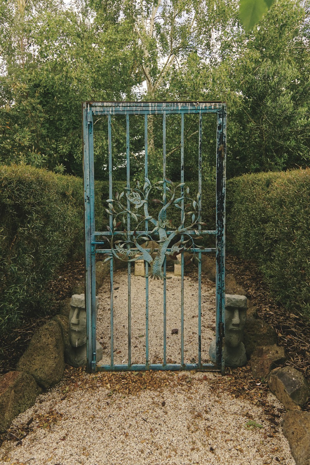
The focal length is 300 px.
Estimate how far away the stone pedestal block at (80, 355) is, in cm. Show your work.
Opposite edges: (64, 357), (102, 351)
Real span ≈ 39.3 cm
Span in pixels = √((102 − 64)² + (357 − 351)²) = 38 px
Depth = focal length × real span / span in pixels = 300 × 39.3 / 38 = 310.3 cm
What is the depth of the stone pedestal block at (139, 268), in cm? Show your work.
Opposite edges: (139, 259), (139, 276)
Real span ≈ 37.3 cm
Span in pixels = 276 − 259 = 17 px
Depth = focal length × real span / span in pixels = 300 × 37.3 / 17 = 658.2 cm
